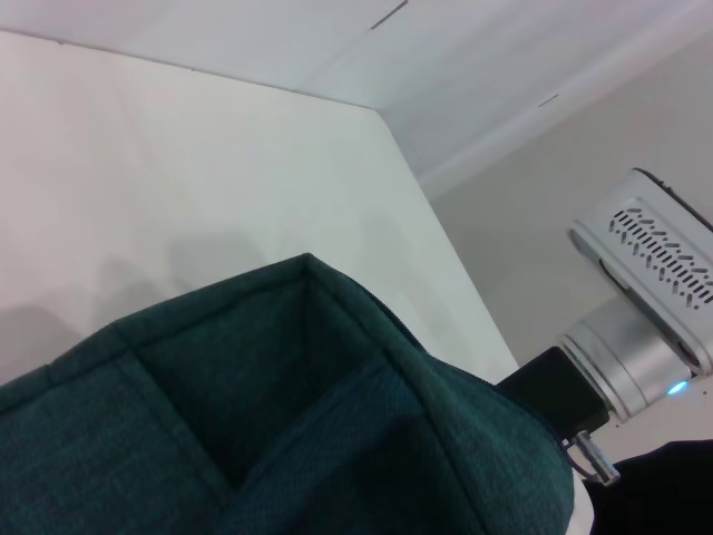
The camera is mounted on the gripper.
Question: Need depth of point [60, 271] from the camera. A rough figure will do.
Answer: 36 centimeters

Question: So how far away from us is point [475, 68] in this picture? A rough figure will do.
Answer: 89 centimeters

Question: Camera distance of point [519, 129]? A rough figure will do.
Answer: 135 centimeters

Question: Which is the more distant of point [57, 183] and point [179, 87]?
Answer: Point [179, 87]

